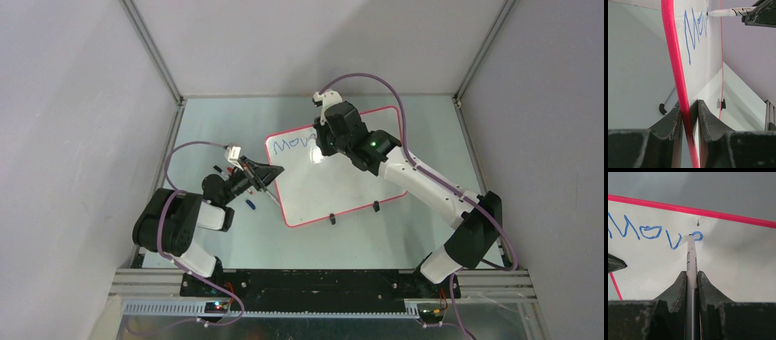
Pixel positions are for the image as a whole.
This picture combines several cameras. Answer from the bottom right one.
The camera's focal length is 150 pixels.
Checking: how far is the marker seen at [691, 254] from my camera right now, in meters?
Approximately 0.154 meters.
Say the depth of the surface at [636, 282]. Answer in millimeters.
Approximately 272 millimeters.
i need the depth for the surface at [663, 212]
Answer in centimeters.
Approximately 17.2 centimeters.
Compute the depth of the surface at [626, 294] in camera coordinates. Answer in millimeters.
Approximately 304 millimeters.
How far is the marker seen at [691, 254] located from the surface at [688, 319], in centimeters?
Approximately 7.5 centimeters.
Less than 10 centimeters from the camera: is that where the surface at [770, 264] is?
No.
